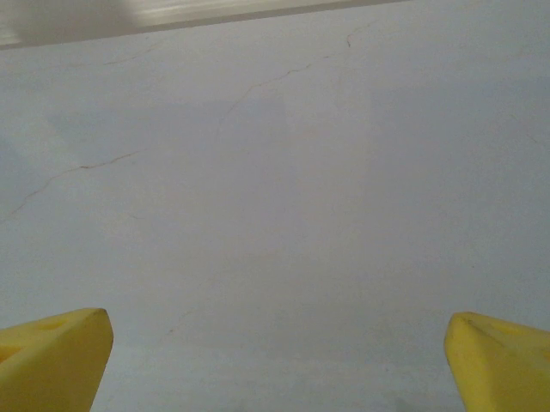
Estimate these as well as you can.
which is deeper the spot at pixel 360,21 or the spot at pixel 138,237
[A] the spot at pixel 360,21
[B] the spot at pixel 138,237

[A] the spot at pixel 360,21

Depth to the spot at pixel 478,386, please.
[A] 0.080m
[B] 0.041m
[C] 0.021m
[D] 0.011m

[A] 0.080m

what's the gap in depth from the spot at pixel 251,291 to the spot at pixel 301,87
[A] 0.108m
[B] 0.024m
[C] 0.012m
[D] 0.051m

[A] 0.108m

Does the spot at pixel 94,158 fall at a range of less than 0.2m from the camera?
[A] Yes
[B] No

[B] No

